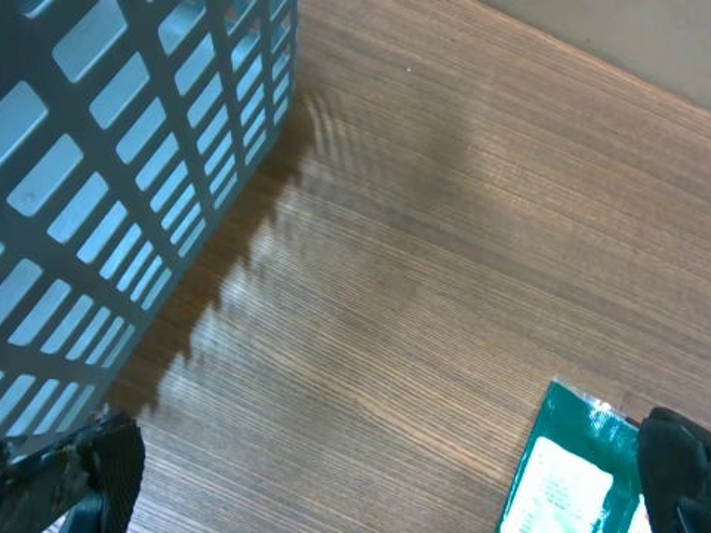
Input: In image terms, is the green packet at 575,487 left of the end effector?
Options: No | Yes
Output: No
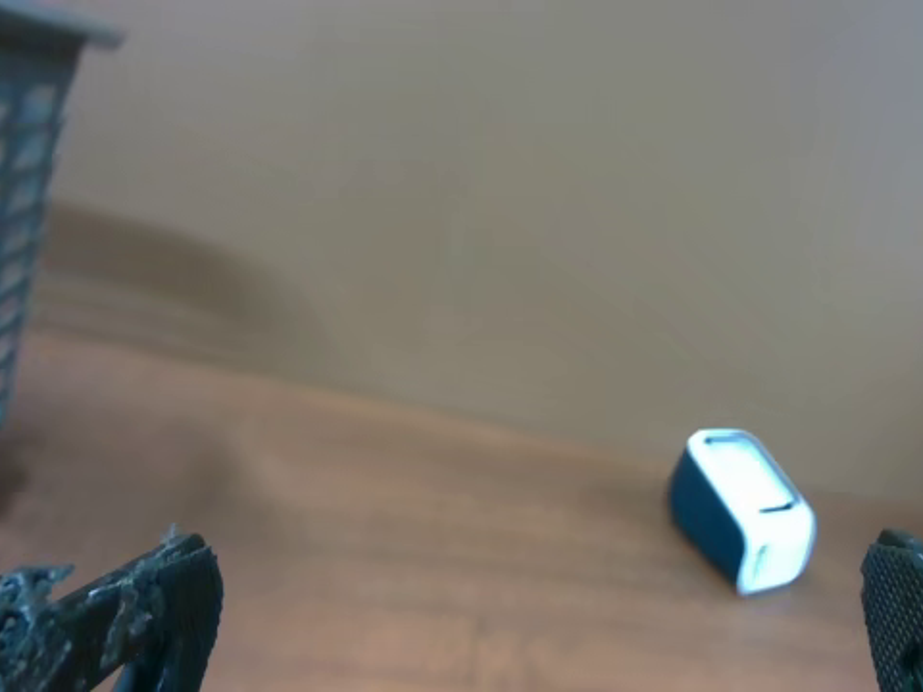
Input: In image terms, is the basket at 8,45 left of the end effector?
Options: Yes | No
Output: Yes
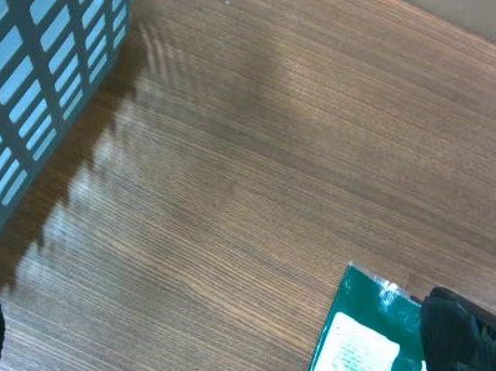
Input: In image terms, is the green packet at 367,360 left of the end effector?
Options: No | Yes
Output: No
